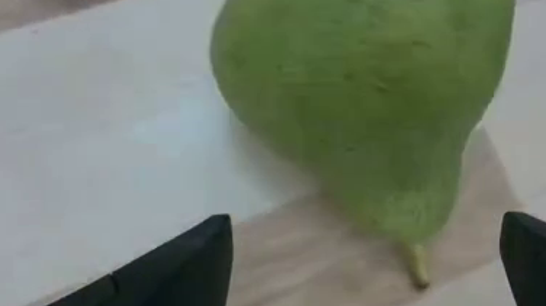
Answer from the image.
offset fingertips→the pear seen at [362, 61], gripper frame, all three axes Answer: 0.1 cm left, then 3.8 cm up, then 1.3 cm forward
